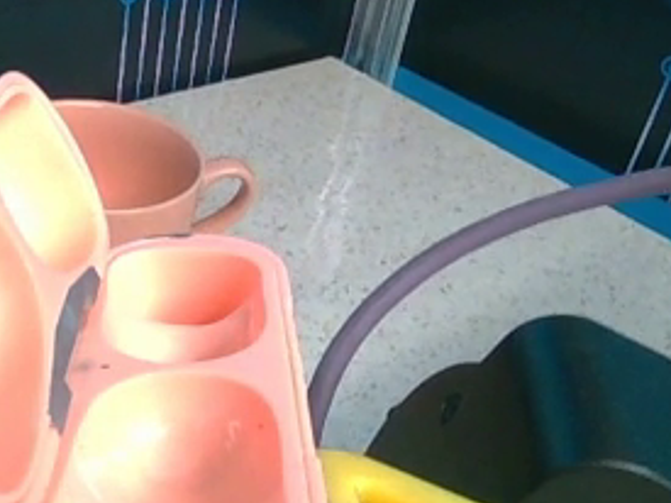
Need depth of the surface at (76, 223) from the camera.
Around 3.8 inches.
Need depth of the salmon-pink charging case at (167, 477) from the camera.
Around 3.0 inches.
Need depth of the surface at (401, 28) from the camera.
Around 34.4 inches.
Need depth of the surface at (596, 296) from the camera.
Around 24.6 inches.
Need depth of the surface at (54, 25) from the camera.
Around 24.9 inches.
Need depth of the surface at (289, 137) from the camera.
Around 28.2 inches.
